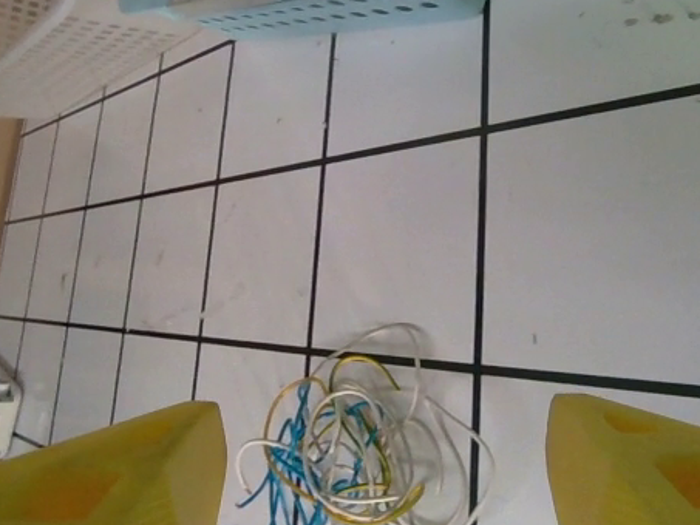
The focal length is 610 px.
Looking at this photo directly, which side of the picture is the white basket at column 34, row 33 on, right or left?
a. right
b. left

b

If you guide a person sharing the camera's view toward the white basket at column 34, row 33 by clock directions, with 12 straight ahead, is it closer to 3 o'clock or 9 o'clock?
a. 3 o'clock
b. 9 o'clock

b

